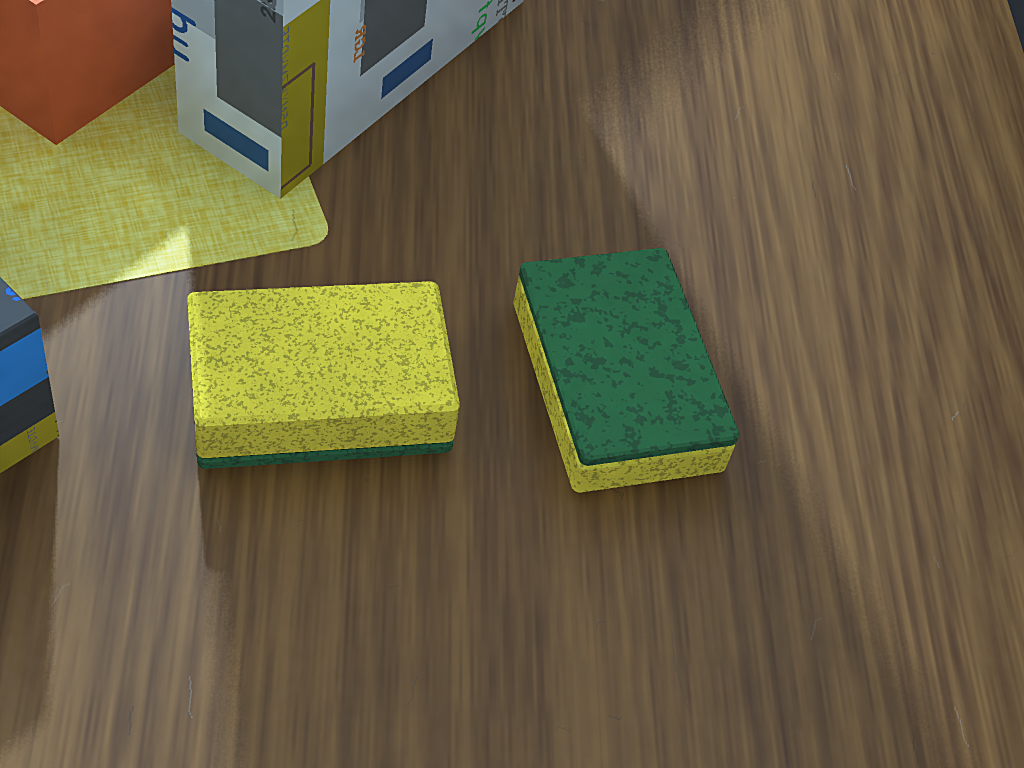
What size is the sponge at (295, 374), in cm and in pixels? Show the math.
True size ≈ 9.4 cm
Edge pixels: (192, 381), (452, 365)
Size in the image = √((452 − 192)² + (381 − 365)²) = 260 px
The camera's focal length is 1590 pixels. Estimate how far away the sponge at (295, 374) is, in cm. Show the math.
Distance from the camera = focal length × true size ÷ size in the image = 1590 × 9.4 ÷ 260 = 57.5 cm
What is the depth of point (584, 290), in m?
0.623
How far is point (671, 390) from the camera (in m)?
0.599
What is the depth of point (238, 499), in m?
0.576
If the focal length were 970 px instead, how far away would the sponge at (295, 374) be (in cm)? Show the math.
Distance from the camera = focal length × true size ÷ size in the image = 970 × 9.4 ÷ 260 = 35.1 cm
